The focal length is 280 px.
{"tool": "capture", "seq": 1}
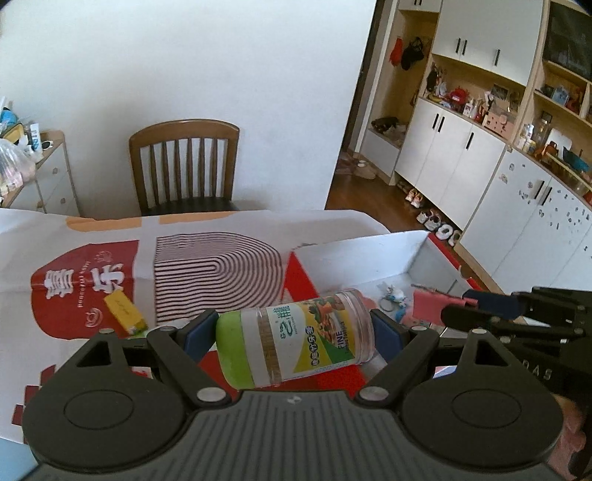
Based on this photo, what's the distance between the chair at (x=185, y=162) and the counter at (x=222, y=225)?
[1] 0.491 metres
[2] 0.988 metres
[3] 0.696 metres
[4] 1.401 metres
[3]
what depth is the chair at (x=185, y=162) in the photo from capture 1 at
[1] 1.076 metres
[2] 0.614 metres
[1]
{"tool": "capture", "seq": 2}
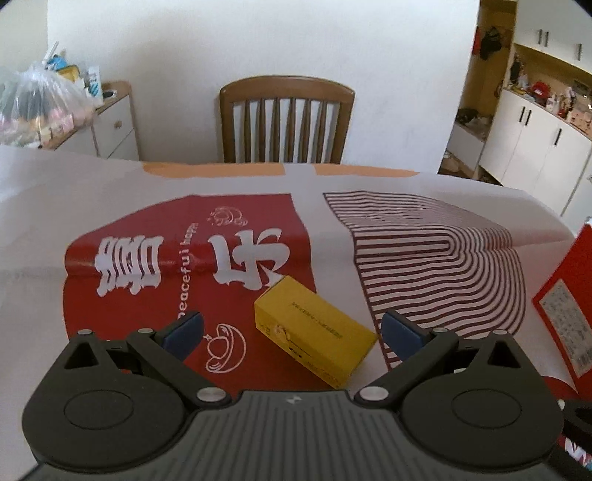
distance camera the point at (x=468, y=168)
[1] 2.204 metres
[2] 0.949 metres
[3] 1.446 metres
[1]
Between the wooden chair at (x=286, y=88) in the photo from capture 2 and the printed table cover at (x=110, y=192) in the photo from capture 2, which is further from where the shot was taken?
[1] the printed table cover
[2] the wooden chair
[2]
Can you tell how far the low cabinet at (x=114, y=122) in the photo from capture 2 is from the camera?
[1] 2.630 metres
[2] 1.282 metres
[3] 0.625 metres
[3]
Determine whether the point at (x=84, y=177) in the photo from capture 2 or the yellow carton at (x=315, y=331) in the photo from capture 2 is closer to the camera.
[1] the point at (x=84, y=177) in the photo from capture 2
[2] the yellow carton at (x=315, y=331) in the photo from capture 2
[2]
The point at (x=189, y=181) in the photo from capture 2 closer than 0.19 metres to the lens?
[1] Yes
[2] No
[2]
